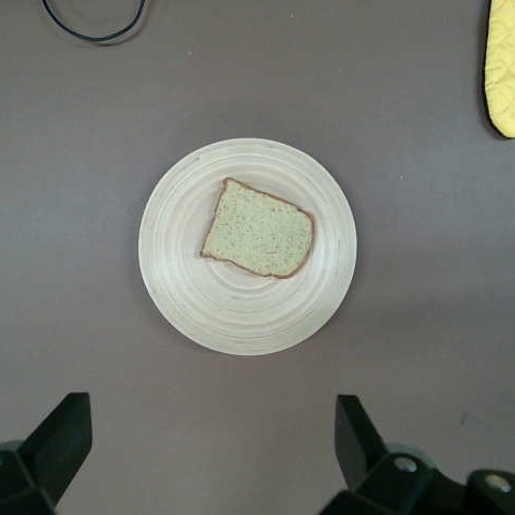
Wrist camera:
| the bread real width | 14.2 cm |
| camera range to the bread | 57.9 cm |
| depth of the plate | 60.2 cm |
